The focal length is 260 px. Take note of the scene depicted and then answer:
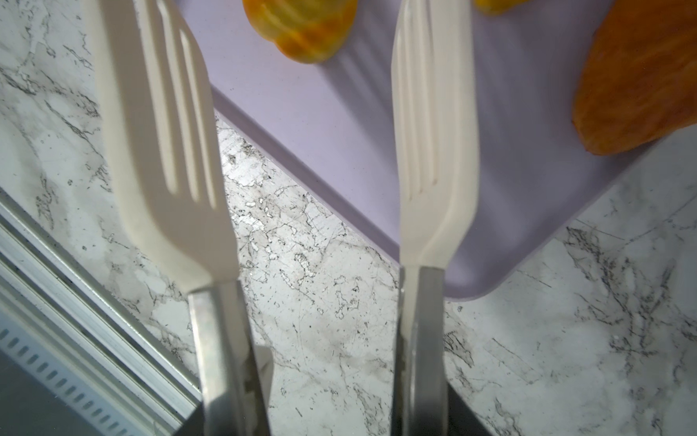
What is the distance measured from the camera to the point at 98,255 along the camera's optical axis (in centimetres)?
20.3

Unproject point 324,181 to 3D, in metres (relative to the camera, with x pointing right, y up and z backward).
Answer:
(-0.017, 0.024, -0.180)

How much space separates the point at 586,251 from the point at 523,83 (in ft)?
0.403

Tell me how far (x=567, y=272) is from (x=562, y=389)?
4.12 inches

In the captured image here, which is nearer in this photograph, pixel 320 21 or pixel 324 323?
pixel 320 21

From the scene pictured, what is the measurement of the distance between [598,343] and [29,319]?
482 mm

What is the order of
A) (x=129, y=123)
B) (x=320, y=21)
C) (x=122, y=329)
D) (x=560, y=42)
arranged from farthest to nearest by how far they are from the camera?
1. (x=122, y=329)
2. (x=560, y=42)
3. (x=320, y=21)
4. (x=129, y=123)

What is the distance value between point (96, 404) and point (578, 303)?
0.441 meters

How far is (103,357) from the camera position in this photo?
0.773 ft

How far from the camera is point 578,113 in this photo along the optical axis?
0.152 metres

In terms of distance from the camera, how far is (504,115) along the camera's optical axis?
0.544 feet

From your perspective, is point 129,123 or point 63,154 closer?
point 129,123

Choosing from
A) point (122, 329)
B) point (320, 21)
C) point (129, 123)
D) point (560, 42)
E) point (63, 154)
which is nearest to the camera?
point (129, 123)

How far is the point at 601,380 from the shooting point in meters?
0.231

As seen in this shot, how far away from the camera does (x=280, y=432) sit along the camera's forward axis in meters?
0.258

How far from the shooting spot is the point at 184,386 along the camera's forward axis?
0.796 feet

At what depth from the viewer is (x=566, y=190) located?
17.9 centimetres

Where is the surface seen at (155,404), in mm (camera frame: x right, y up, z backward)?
(-189, -170, -250)

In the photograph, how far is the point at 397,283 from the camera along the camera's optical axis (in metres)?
0.207

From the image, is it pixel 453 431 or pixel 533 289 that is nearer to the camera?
pixel 453 431

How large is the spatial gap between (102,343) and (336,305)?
0.720ft

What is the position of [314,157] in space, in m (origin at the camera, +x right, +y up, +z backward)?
(-0.024, 0.038, -0.175)

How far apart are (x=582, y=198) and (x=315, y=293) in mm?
192
